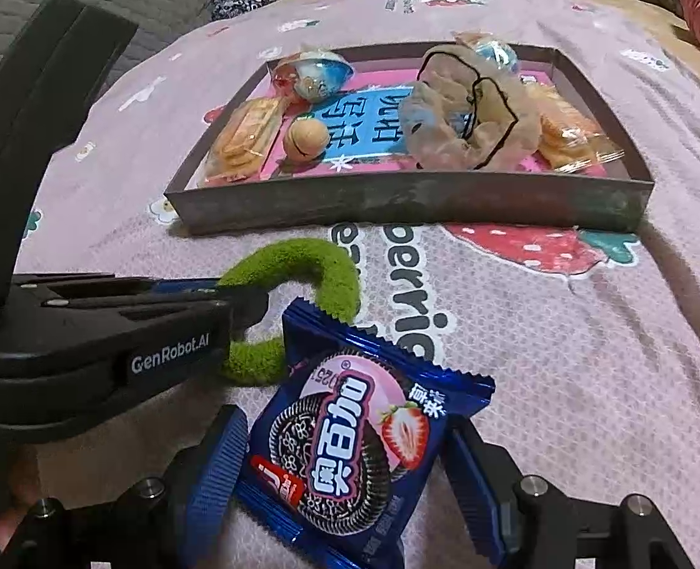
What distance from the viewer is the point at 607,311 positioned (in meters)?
0.14

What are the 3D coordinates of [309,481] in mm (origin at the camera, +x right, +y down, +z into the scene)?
(-11, 54, 95)

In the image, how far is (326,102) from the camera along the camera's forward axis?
323 mm

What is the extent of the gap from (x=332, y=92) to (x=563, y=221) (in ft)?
0.74

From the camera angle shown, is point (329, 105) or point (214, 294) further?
point (329, 105)

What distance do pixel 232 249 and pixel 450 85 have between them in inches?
6.78

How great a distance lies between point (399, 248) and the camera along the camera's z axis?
7.91 inches

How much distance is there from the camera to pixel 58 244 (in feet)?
0.87

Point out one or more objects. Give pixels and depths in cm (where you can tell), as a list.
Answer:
- blue Oreo strawberry cookie packet (347, 438): 9.5 cm
- grey quilted headboard (4, 31)

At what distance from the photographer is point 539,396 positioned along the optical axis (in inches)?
4.99

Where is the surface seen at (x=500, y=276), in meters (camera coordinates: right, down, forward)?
(0.072, -0.005, 0.174)

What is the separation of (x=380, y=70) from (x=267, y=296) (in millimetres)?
286

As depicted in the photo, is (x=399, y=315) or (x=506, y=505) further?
(x=399, y=315)

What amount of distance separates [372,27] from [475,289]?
0.45 metres

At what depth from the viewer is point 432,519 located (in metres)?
0.11

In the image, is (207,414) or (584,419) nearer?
(584,419)

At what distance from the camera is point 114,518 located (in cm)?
5.7

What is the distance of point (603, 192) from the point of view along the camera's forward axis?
171 mm
